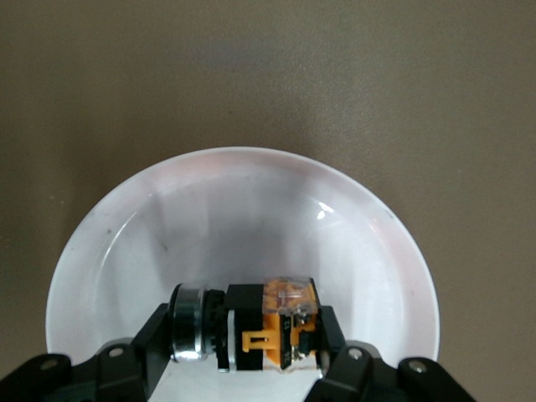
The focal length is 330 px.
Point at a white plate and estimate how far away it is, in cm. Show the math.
Location: (220, 217)
Edges: (62, 254), (422, 257)
Size in the image = √((422 - 62)² + (257 - 254)²) = 360 px
True size ≈ 16.5 cm
Distance = focal length · true size / size in the image = 330 · 16.5 / 360 = 15.1 cm
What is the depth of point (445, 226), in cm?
16.5
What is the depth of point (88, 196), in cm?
16.2
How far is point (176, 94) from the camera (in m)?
0.154
